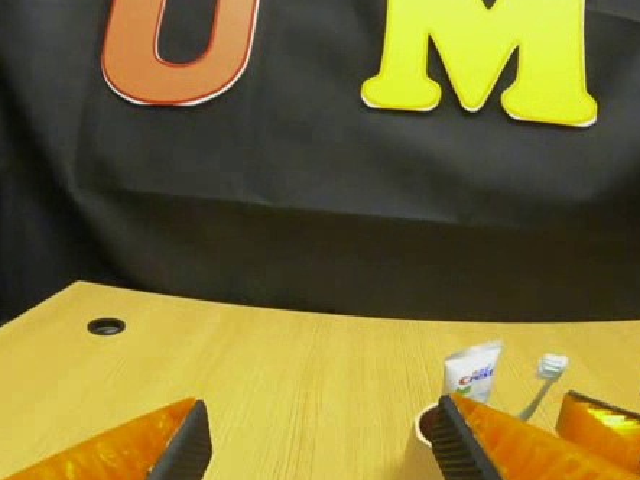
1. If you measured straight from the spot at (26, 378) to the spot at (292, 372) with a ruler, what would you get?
Somewhere around 29.3 centimeters.
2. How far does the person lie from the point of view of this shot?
I can't spot any person.
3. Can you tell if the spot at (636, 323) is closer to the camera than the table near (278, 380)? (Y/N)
N.
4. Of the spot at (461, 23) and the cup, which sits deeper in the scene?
My answer is the spot at (461, 23).
